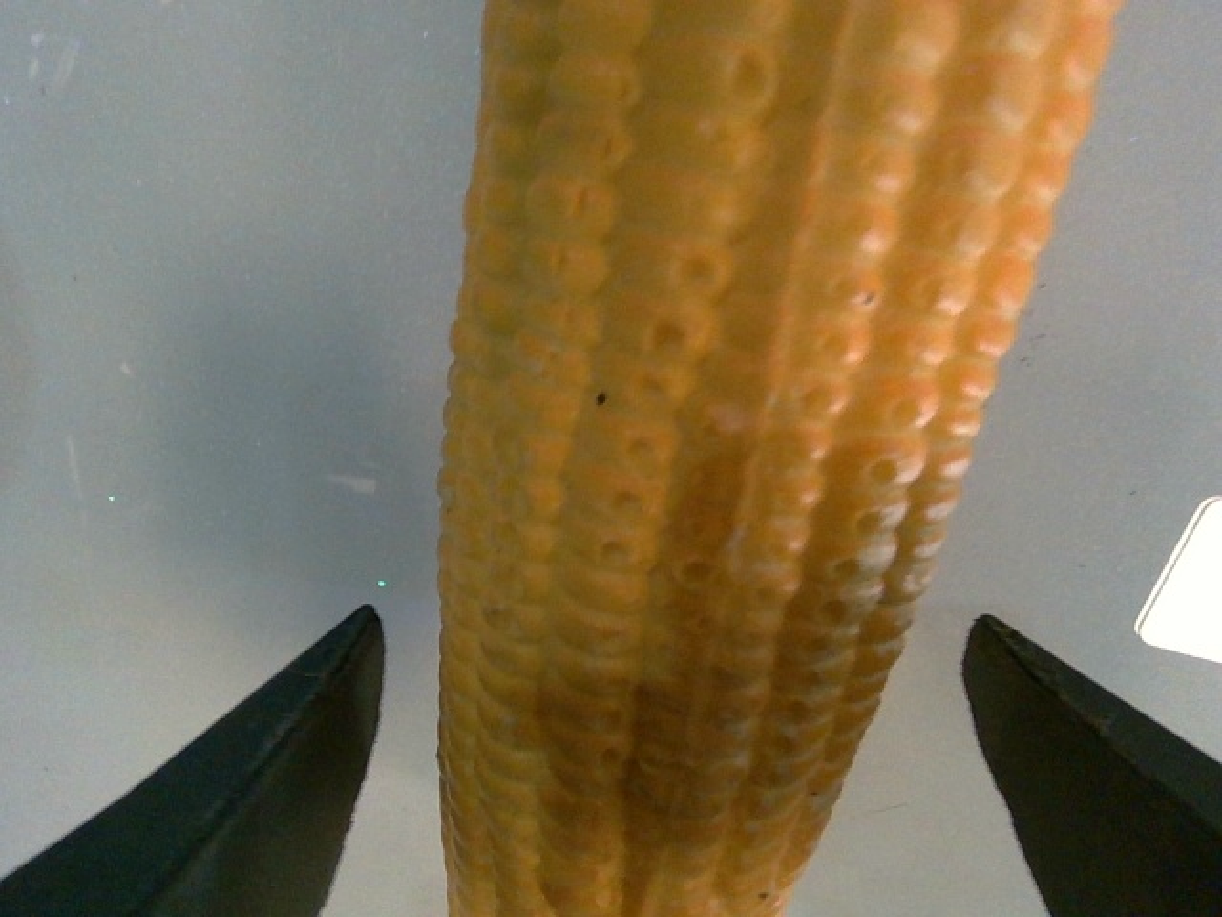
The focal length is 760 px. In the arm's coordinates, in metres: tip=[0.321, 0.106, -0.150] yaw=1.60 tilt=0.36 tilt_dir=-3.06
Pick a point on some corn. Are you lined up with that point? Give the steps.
Corn: pixel (669, 480)
Where the gripper would land: (671, 638)
Error right in the image ≈ -0.003 m
Error up in the image ≈ 0.027 m
Image right, in the arm's axes = (cos(yaw), sin(yaw)) = (cos(1.60), sin(1.60)) = (-0.029, 1.000)
Image up, in the arm's axes = (-sin(yaw), cos(yaw)) = (-1.000, -0.029)
Move = error right × image right + error up × image up = -0.003 × (-0.029, 1.000) + 0.027 × (-1.000, -0.029) = (-0.027, -0.004) m
Goal = tip + move = (0.321, 0.106) + (-0.027, -0.004) = (0.294, 0.102) m
Length of the move = √((-0.027)² + (-0.004)²) = 0.027 m
Lined up (within 0.02 m)? 0.027 ≥ 0.02, so no
